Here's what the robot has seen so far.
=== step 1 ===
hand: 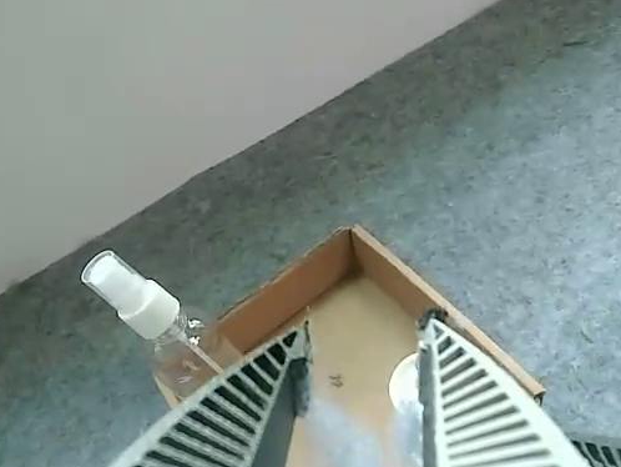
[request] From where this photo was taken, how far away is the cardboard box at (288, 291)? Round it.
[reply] 36 centimeters
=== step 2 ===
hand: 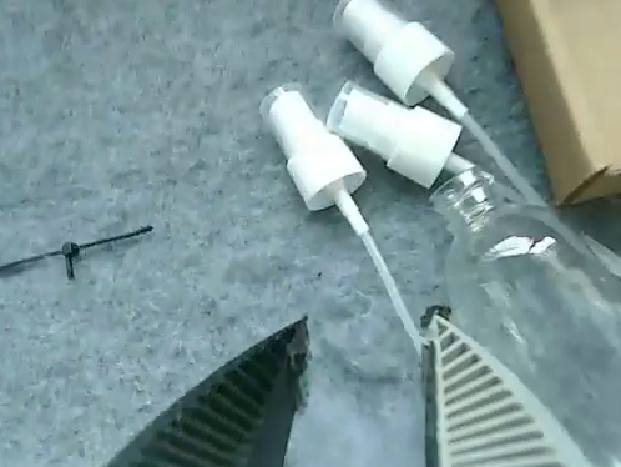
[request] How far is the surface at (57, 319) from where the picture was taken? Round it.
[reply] 22 centimeters
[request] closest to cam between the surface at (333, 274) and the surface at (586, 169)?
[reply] the surface at (586, 169)
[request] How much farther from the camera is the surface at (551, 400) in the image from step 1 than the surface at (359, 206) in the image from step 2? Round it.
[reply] 10 centimeters
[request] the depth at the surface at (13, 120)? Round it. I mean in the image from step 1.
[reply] 38 centimeters
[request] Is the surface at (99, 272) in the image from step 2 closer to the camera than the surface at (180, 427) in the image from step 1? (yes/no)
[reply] no
